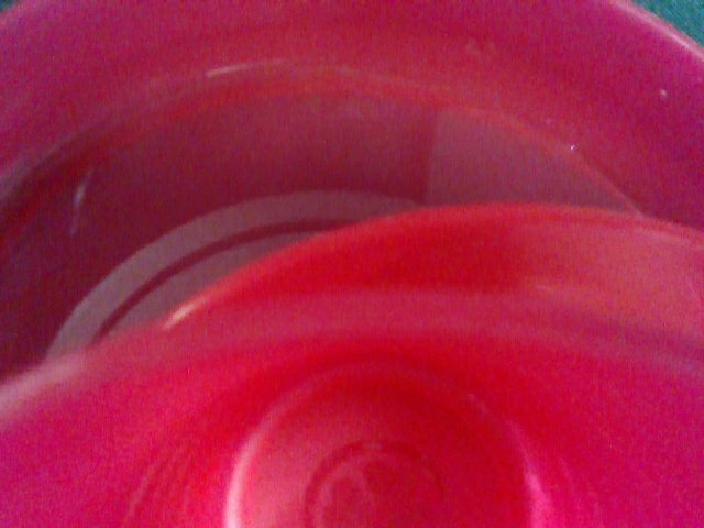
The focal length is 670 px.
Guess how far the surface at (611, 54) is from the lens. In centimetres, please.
Maybe 11.0 cm.
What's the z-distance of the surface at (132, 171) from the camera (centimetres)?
Roughly 11.6 cm from the viewpoint.
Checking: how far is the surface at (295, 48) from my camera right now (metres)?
0.114 m from the camera.
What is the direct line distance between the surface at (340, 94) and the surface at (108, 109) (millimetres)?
They're about 39 mm apart.
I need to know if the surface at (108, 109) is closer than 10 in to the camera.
Yes
